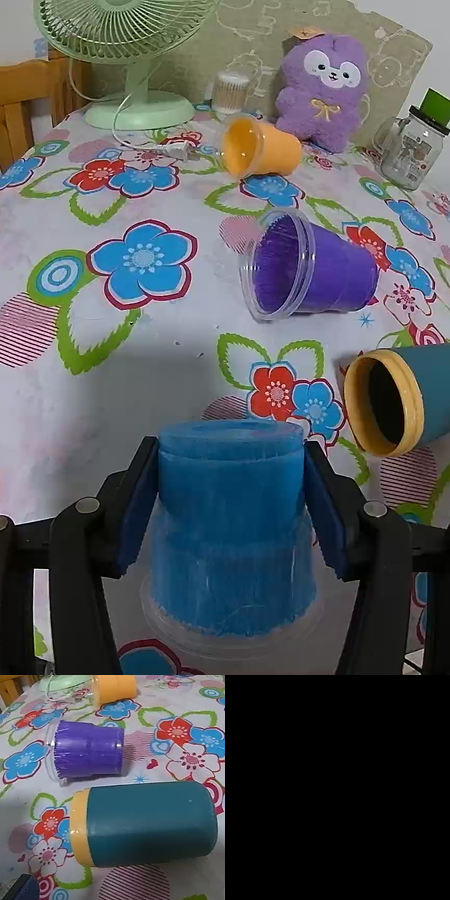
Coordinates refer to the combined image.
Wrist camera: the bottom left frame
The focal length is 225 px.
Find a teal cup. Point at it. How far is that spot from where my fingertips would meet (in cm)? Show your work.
Where the fingertips would meet: pixel (133, 874), depth: about 12.9 cm
Teal cup: pixel (144, 824), depth: about 15.6 cm
Forward = object depth - fingertip depth = 15.6 - 12.9 = 2.7 cm
Right of the fingertips: about 0.8 cm
Down from the fingertips: about -2.9 cm
Total distance = sqrt(forward^2 + right^2 + down^2) = sqrt(2.7^2 + 0.8^2 + (-2.9)^2) = 4.0 cm
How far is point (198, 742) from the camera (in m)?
0.283
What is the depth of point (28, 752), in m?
0.319
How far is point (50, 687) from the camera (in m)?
0.472
